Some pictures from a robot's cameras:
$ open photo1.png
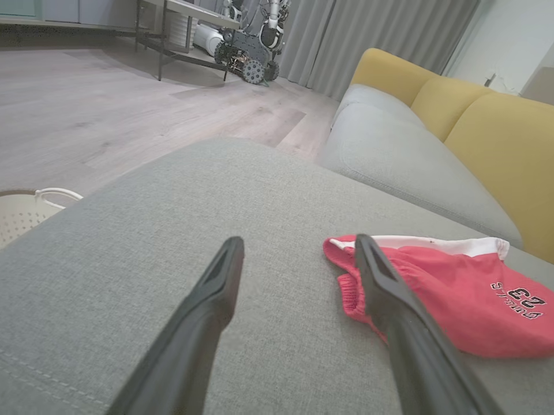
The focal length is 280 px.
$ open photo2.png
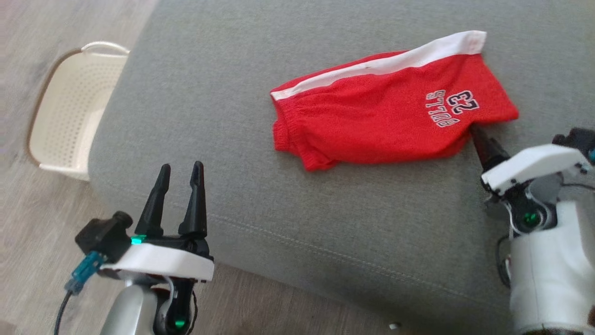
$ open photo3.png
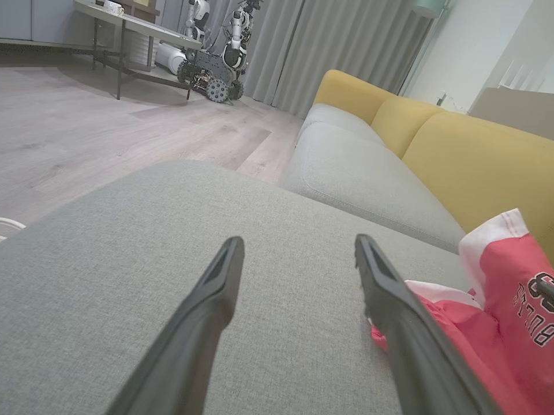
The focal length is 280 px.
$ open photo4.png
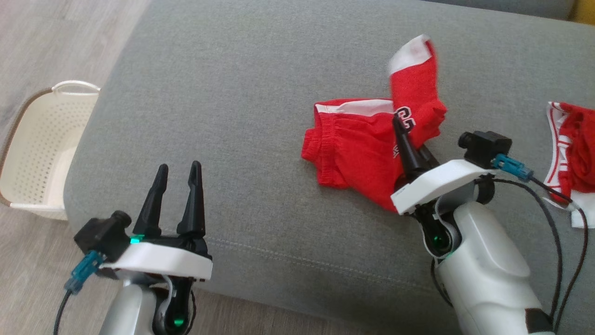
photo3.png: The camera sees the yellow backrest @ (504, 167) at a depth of 2.7 feet.
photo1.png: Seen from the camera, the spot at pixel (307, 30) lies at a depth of 11.0 feet.
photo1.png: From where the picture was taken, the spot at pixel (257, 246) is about 1.0 feet away.
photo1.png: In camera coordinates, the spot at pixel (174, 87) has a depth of 6.2 feet.
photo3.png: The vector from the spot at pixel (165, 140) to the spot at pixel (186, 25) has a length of 7.7 feet.
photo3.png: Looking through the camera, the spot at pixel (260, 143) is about 6.9 feet away.
